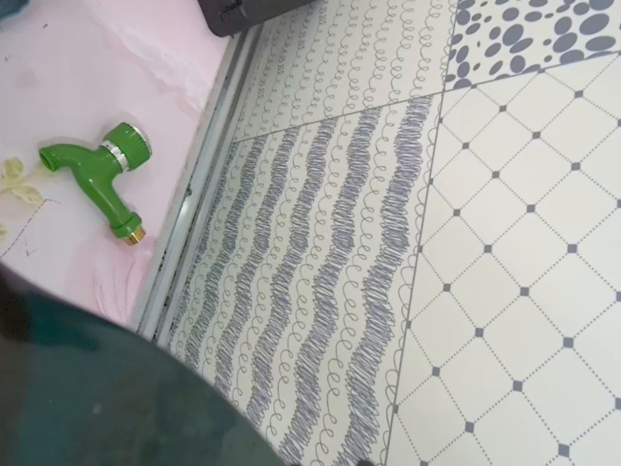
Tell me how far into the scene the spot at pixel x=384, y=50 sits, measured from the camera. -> 0.498 m.
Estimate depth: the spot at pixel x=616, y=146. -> 0.309 m.
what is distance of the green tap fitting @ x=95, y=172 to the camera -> 0.407 m.
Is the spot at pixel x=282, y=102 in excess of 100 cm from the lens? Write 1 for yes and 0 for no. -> 0
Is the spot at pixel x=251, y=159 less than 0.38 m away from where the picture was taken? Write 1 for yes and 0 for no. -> 0
